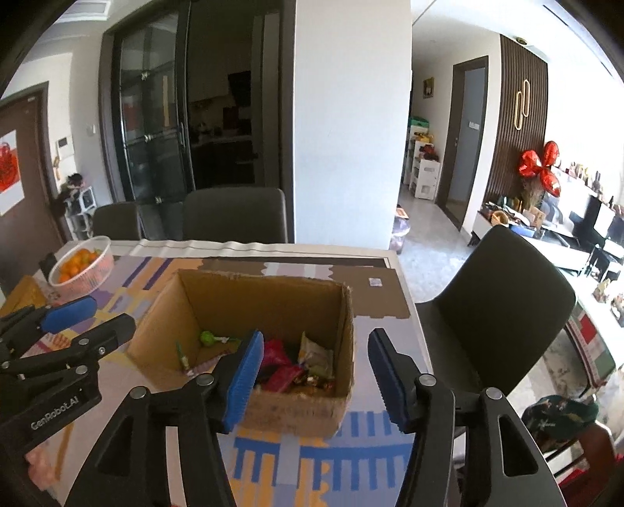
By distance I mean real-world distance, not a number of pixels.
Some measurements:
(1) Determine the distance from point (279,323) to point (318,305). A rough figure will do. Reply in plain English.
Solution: Around 0.07 m, point to point.
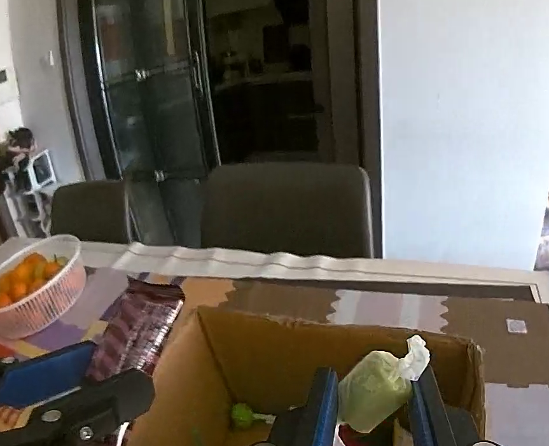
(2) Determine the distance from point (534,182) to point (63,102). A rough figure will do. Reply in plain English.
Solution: Around 2.17 m, point to point.
